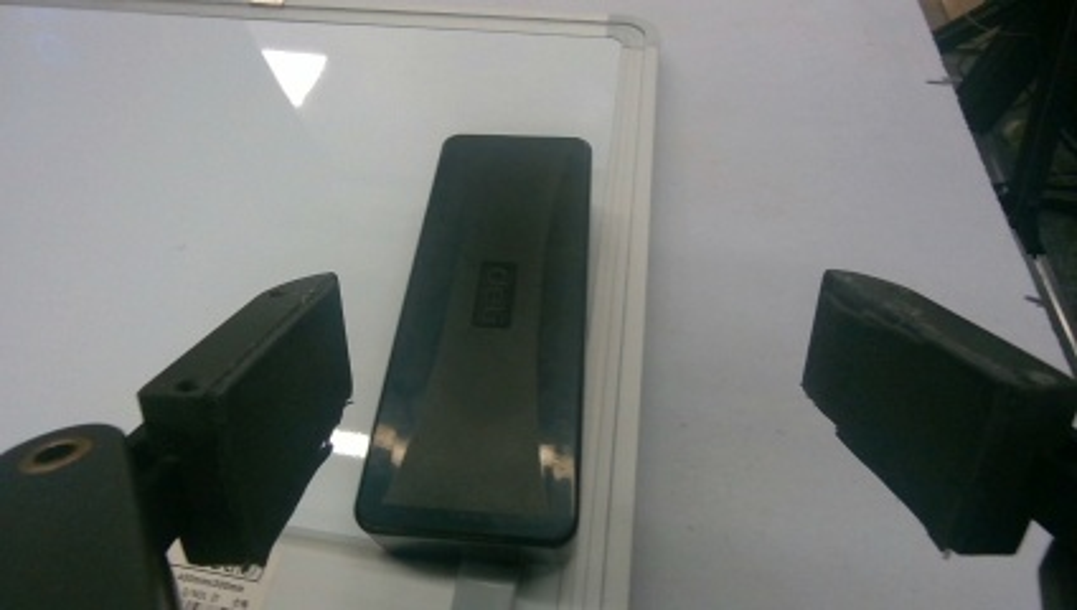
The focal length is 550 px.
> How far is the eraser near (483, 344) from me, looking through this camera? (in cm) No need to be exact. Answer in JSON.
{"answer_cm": 15}
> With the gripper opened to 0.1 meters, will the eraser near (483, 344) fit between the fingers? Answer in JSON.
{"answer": true}
